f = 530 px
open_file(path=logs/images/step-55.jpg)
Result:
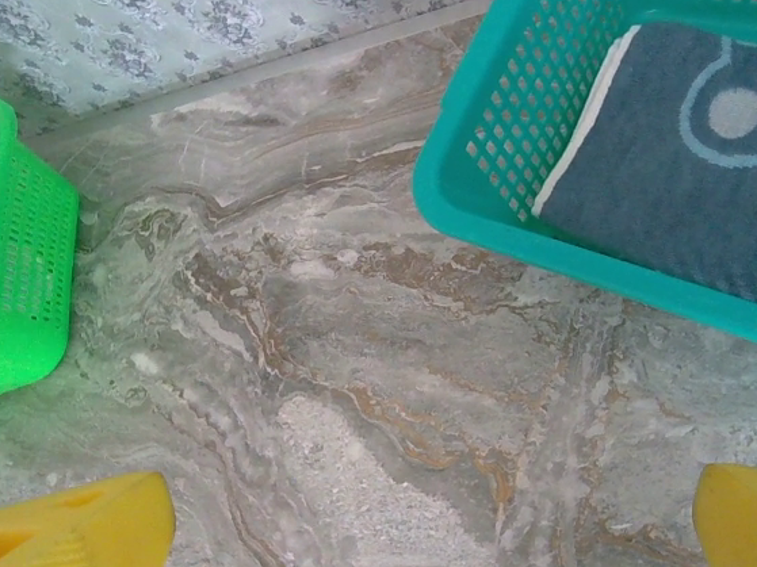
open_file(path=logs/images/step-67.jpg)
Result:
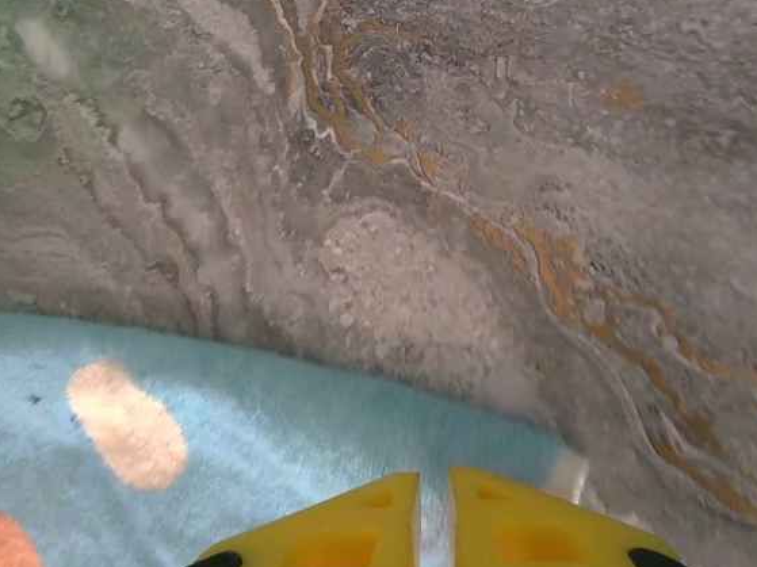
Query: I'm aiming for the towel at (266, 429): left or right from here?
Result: Going by the photo, left.
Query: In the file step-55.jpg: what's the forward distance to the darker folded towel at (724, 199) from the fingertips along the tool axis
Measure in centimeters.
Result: Roughly 19.0 cm.
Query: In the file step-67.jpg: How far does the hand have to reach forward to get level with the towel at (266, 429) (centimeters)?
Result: The towel at (266, 429): 4.5 cm.
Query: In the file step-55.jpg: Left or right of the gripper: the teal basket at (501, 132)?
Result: Easy: right.
